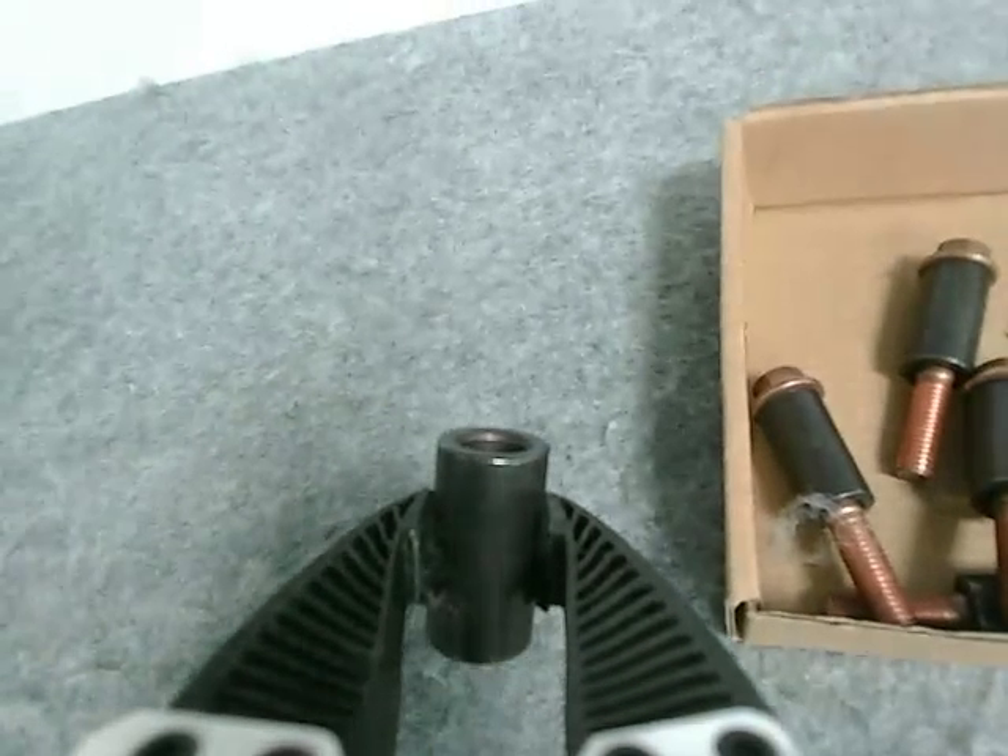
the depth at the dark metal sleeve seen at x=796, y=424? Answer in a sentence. From the look of it, the dark metal sleeve seen at x=796, y=424 is 19 centimeters from the camera.
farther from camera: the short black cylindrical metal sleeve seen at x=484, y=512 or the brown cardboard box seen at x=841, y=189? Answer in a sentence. Between the short black cylindrical metal sleeve seen at x=484, y=512 and the brown cardboard box seen at x=841, y=189, the greater distance from the camera belongs to the brown cardboard box.
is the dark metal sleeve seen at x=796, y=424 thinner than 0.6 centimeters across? No
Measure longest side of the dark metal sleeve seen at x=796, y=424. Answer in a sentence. Physically, the dark metal sleeve seen at x=796, y=424 is about 3 centimeters in length.
